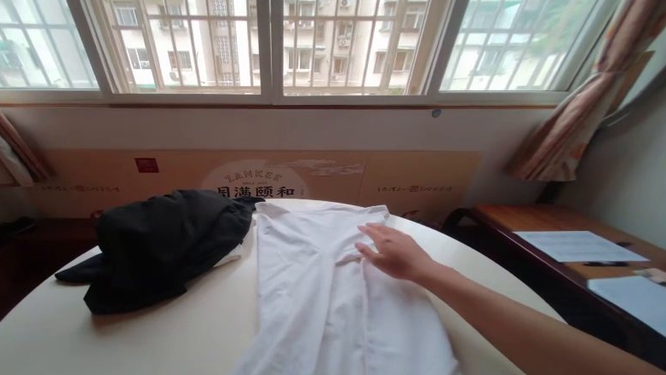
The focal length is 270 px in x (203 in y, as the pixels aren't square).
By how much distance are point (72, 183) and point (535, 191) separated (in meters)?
2.456

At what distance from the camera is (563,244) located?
117.5cm

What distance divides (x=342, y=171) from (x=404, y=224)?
843 mm

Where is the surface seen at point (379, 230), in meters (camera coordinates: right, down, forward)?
(0.081, 0.105, 0.506)

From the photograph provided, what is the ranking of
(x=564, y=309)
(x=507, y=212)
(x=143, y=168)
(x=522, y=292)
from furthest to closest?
1. (x=507, y=212)
2. (x=143, y=168)
3. (x=564, y=309)
4. (x=522, y=292)

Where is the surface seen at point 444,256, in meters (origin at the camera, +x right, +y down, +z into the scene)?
(0.217, 0.186, 0.582)

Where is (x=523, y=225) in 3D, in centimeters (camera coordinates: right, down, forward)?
(79.7, 22.8, 132.9)

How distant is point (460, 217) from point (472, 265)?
1.093 metres

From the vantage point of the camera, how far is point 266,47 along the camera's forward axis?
116.9 centimetres

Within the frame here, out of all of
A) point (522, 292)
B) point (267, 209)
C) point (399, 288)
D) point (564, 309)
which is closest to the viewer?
point (399, 288)

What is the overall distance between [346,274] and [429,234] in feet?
0.968

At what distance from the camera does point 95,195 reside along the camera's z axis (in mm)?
1299

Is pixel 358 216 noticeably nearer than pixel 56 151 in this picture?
Yes

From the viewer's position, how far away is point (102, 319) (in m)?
0.304

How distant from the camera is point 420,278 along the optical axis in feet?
1.287

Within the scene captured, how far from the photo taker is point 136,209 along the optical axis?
1.251ft

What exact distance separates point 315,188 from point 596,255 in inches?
44.24

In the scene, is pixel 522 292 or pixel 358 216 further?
pixel 358 216

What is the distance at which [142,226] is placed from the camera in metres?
0.353

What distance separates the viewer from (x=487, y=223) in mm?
1361

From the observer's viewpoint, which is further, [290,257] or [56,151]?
[56,151]

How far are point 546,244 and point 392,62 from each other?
1463 mm

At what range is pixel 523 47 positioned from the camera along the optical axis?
1860 millimetres
